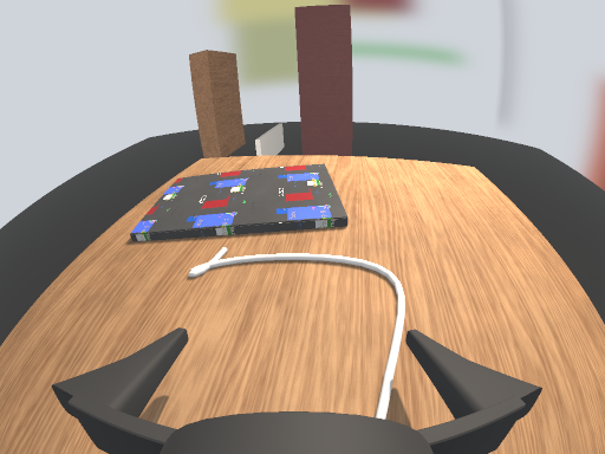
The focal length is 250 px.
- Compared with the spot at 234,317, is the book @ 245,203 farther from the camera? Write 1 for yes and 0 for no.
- 1
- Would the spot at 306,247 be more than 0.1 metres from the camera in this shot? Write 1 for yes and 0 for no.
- 1
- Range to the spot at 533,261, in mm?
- 167 millimetres
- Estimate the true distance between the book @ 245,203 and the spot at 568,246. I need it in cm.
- 204.3 centimetres
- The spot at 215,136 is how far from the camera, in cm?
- 244.8 centimetres
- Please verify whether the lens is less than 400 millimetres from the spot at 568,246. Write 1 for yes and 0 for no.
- 0
